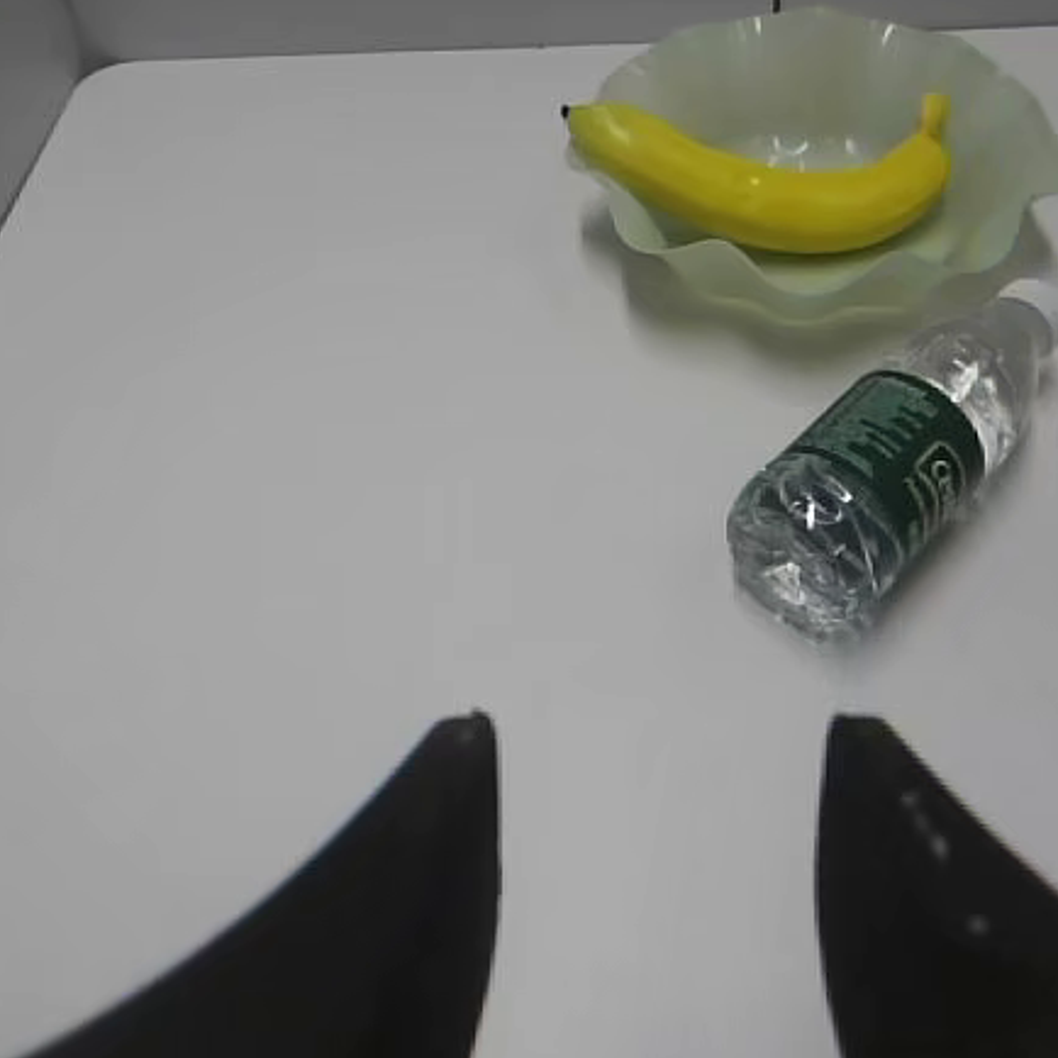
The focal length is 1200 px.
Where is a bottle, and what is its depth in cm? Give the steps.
Location: (842, 510)
Edges: (847, 394), (974, 500)
Span in the image = √((974 − 847)² + (500 − 394)²) = 165 px
True span ≈ 5.9 cm
Distance from the camera = focal length × true span / span in the image = 1200 × 5.9 / 165 = 42.9 cm
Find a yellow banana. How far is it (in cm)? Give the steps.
Location: (756, 205)
Edges: (614, 180), (948, 172)
Span in the image = √((948 − 614)² + (180 − 172)²) = 334 px
True span ≈ 15.4 cm
Distance from the camera = focal length × true span / span in the image = 1200 × 15.4 / 334 = 55.3 cm
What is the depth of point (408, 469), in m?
0.476
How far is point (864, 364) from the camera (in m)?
0.509
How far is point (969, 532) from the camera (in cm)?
44.8
